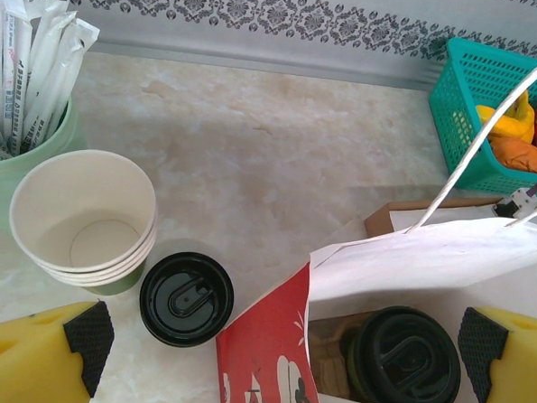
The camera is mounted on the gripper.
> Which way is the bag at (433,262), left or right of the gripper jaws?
In the photo, the bag at (433,262) is found to the right of the gripper.
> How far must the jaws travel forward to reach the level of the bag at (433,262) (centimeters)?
Counting only the direction the gripper points, the bag at (433,262) is ahead of the jaw tips by 13.8 centimeters.
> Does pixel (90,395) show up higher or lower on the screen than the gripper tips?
Pixel (90,395) is lower in the 2D image.
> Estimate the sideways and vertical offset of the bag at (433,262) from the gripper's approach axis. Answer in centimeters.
The in-plane displacement from the gripper axis to the bag at (433,262) amounts to 10.7 centimeters right and 8.5 centimeters down.
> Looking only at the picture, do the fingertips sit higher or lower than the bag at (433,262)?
In the picture, the fingertips appear lower than the bag at (433,262).
